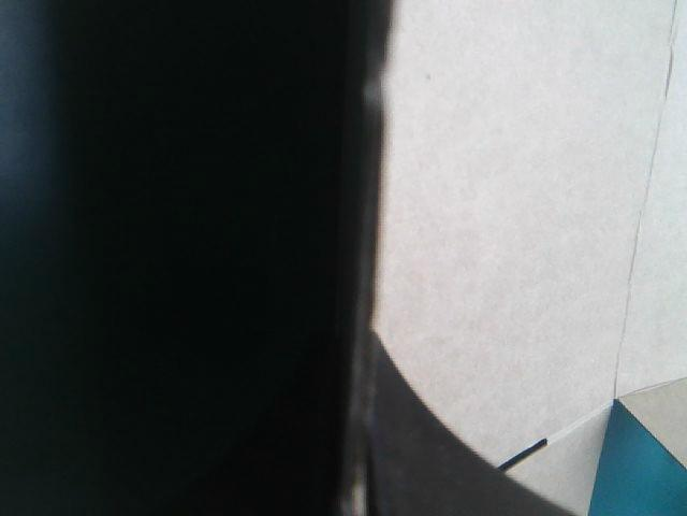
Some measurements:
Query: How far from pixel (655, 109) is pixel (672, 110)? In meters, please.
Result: 0.018 m.
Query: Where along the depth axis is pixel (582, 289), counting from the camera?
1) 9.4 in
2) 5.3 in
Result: 1
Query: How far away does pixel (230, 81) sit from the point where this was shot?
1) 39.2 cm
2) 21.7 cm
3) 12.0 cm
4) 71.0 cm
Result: 3
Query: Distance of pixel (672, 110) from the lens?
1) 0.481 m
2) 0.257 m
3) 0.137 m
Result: 2
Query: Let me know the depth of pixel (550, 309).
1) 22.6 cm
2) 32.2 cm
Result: 1
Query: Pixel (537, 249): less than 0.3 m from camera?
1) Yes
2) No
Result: 1
